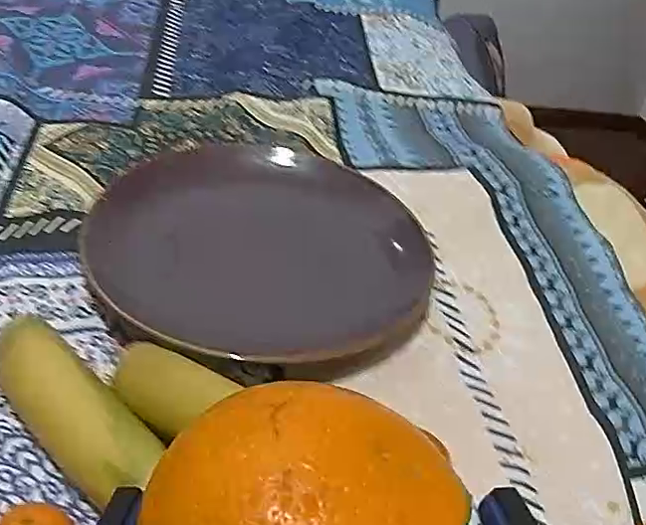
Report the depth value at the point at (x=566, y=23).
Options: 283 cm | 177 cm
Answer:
177 cm
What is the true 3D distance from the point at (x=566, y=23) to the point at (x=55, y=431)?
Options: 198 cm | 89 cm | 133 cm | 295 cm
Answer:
198 cm
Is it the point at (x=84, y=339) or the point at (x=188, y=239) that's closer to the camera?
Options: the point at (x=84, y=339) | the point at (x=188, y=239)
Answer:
the point at (x=84, y=339)
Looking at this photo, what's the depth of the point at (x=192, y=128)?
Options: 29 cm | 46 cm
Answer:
46 cm
